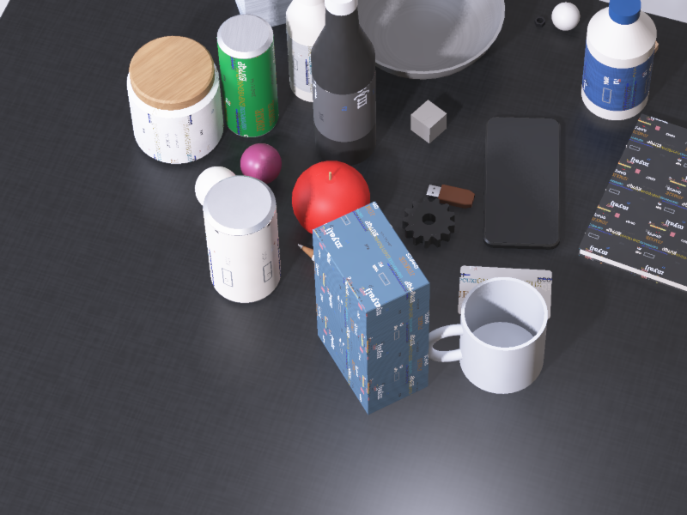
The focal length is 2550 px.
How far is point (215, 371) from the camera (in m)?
2.35
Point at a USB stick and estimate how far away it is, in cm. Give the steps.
Location: (452, 196)
Opposite edges: (428, 190), (473, 200)
Apparent size = sqrt((473 - 428)**2 + (200 - 190)**2) = 46 px
True size ~ 4.5 cm
Distance from the camera = focal length * true size / apparent size = 2550 * 4.5 / 46 = 249.5 cm
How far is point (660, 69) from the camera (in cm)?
253.0
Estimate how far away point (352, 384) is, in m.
2.33
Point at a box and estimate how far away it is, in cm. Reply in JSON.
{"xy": [372, 306], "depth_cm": 217.5}
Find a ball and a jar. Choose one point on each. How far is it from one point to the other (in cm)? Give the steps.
Ball: at (565, 16), depth ~ 253.7 cm
Jar: at (175, 99), depth ~ 239.5 cm
Offset in the image plane ~ 39.0 cm
Depth offset = 253.7 - 239.5 = 14.2 cm
Straight-line distance = sqrt(offset in the image plane**2 + depth offset**2) = sqrt(39.0**2 + 14.2**2) = 41.5 cm
